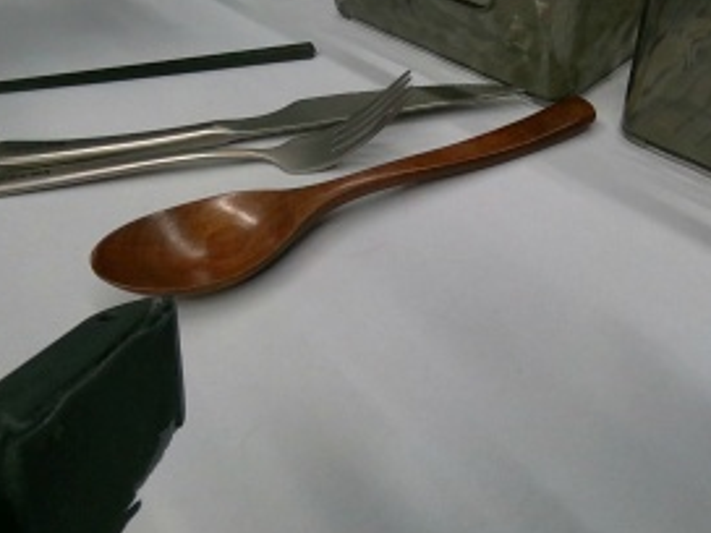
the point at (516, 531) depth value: 124 mm
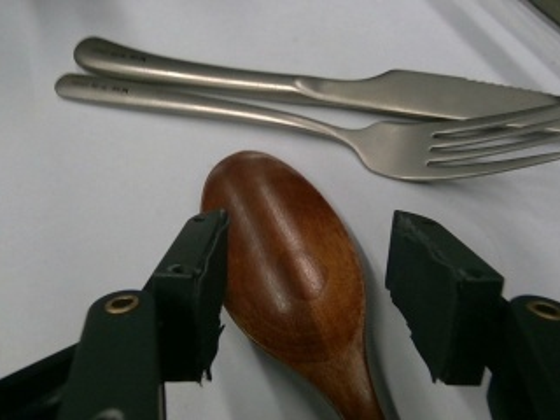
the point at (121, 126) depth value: 154 mm
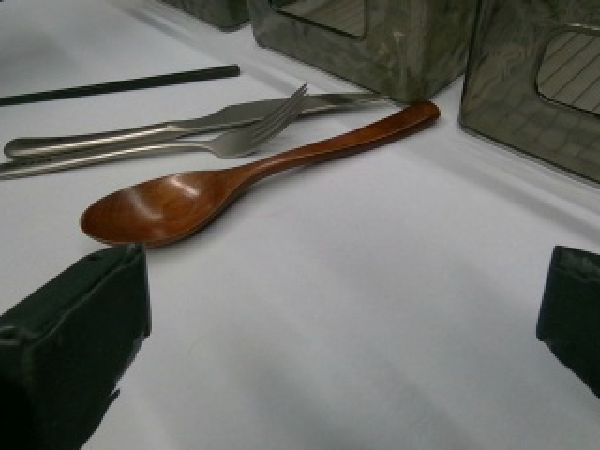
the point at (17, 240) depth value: 202 mm
